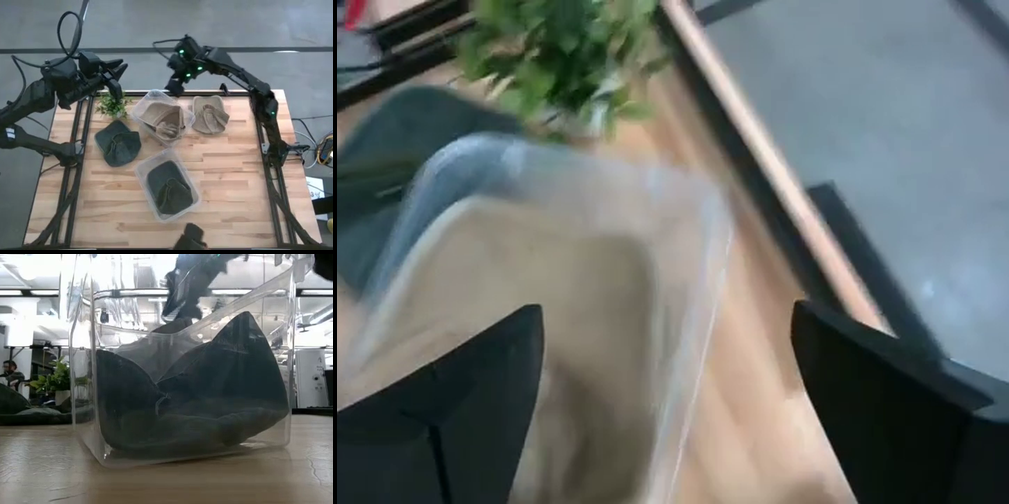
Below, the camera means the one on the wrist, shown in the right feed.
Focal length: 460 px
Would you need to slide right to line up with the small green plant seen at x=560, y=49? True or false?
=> False.
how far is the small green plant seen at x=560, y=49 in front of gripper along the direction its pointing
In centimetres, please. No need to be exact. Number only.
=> 27
